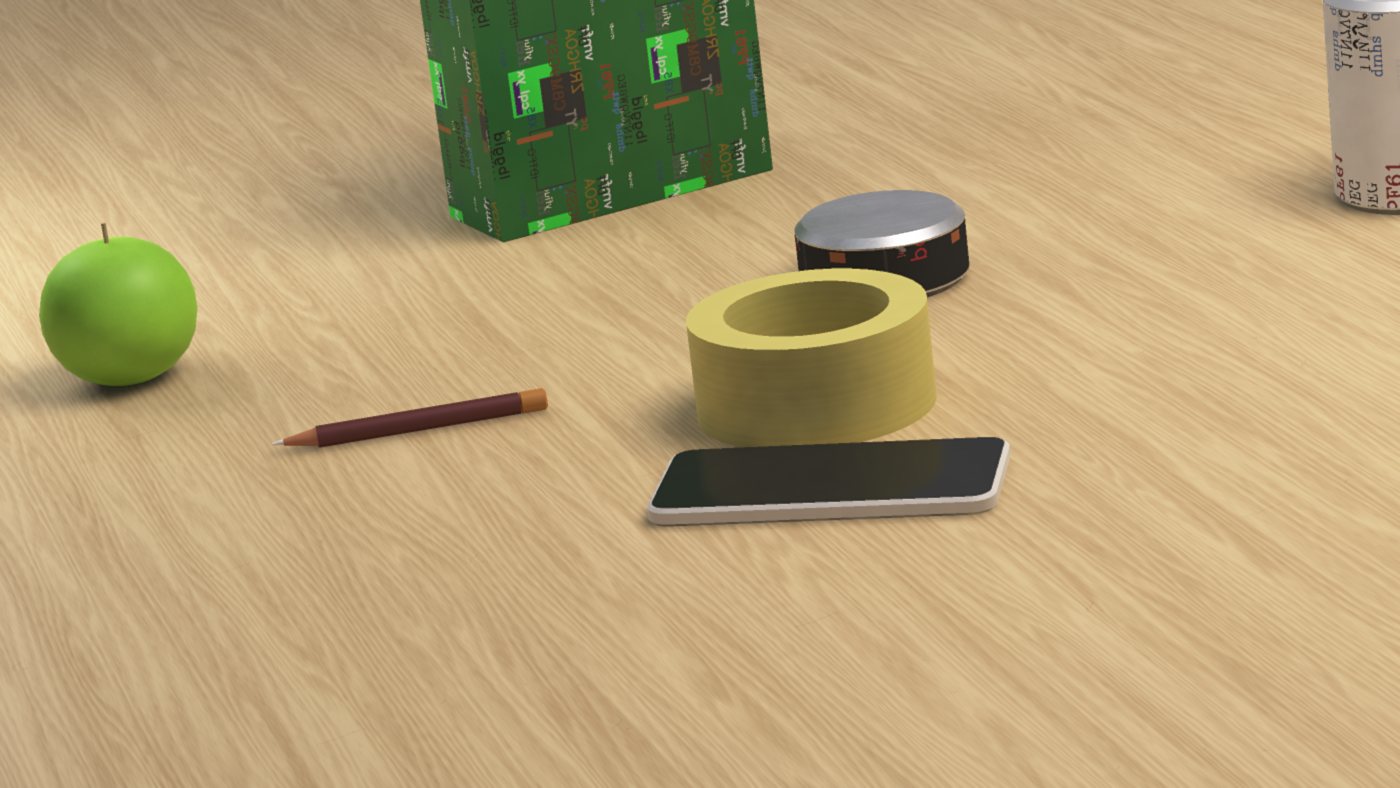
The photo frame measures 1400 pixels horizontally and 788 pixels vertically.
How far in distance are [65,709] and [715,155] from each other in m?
0.68

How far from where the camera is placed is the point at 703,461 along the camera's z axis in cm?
172.0

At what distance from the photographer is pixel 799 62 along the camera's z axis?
7.758 feet

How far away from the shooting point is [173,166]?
230.5 centimetres

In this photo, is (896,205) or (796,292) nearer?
(796,292)

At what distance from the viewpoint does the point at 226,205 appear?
221.4cm

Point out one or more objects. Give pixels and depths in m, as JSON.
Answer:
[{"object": "can", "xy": [888, 237], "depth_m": 1.906}, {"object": "phone", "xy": [831, 482], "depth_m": 1.678}]

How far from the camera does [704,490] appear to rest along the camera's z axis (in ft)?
5.53

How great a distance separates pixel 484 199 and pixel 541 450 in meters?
0.34

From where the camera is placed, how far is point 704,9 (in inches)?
83.09

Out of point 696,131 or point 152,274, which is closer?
point 152,274

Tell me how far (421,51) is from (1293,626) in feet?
3.66

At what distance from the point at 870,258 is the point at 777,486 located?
253 millimetres

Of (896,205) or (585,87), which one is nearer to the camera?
(896,205)

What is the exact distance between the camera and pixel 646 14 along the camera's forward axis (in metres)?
2.09

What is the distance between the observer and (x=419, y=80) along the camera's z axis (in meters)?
2.43

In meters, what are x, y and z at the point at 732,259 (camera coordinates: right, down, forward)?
(0.017, -0.069, 2.015)

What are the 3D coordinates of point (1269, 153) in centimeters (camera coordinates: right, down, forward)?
(30.3, -12.8, 208.2)
